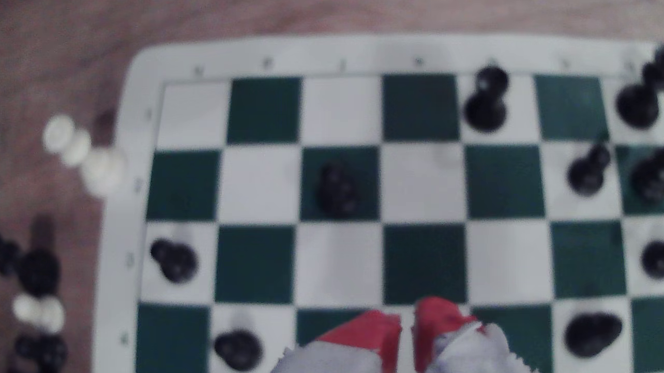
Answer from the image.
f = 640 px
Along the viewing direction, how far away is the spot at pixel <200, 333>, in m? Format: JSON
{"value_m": 0.271}
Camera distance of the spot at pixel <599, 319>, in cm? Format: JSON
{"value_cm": 22.5}
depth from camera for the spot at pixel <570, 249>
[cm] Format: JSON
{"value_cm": 26.7}
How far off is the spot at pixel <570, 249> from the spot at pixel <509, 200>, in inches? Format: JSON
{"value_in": 1.4}
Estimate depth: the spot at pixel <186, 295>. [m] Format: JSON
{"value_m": 0.278}
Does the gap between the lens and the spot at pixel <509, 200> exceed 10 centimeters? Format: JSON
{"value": true}
